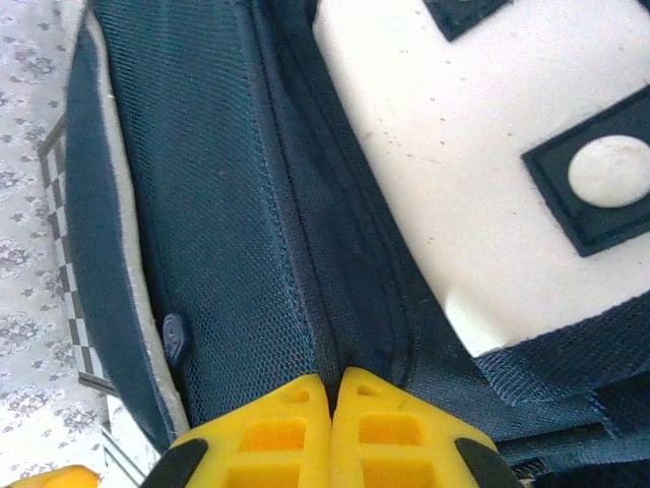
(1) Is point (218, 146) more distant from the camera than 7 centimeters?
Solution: yes
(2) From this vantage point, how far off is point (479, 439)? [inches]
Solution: 2.5 inches
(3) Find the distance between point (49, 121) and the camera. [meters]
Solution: 0.614 meters
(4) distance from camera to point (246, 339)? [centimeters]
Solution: 11.9 centimeters
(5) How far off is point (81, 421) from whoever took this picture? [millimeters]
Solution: 665 millimeters
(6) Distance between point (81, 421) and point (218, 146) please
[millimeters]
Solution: 738 millimeters
